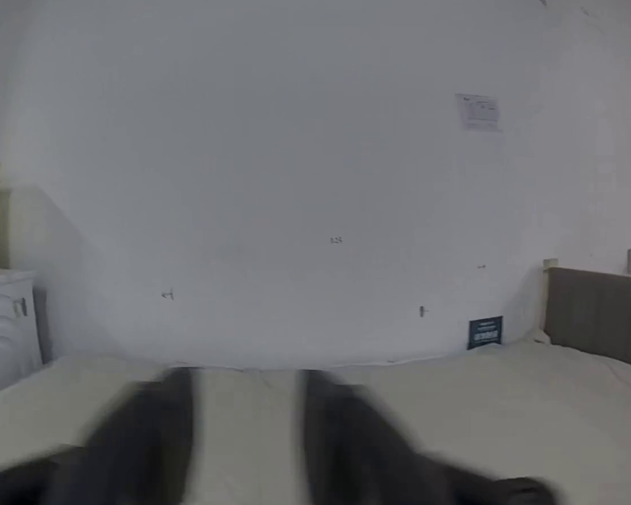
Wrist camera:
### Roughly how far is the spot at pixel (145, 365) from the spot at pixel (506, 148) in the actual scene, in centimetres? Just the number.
169.2

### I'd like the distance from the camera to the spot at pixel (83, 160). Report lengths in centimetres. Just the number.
109.6

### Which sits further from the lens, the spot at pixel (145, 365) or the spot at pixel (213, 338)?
spot at pixel (213, 338)

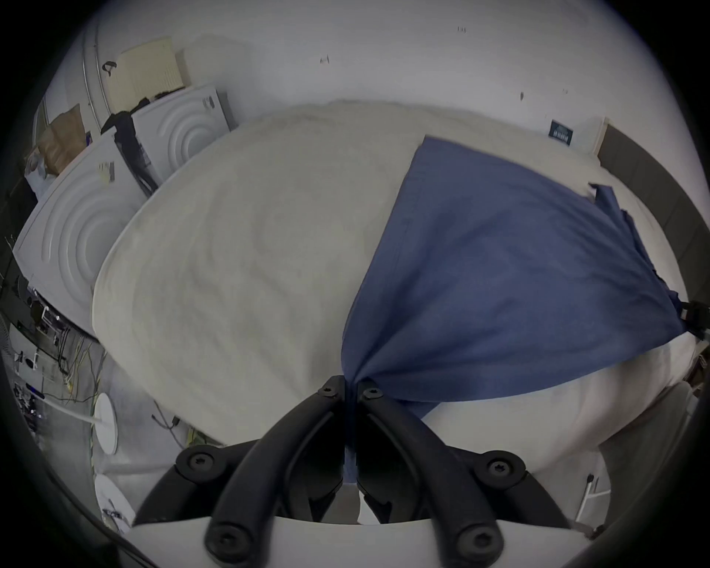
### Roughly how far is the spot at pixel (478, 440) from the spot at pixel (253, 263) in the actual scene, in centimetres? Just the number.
25.5

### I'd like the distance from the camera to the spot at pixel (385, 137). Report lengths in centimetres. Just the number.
36.6

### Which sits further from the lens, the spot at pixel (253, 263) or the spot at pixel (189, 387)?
spot at pixel (253, 263)

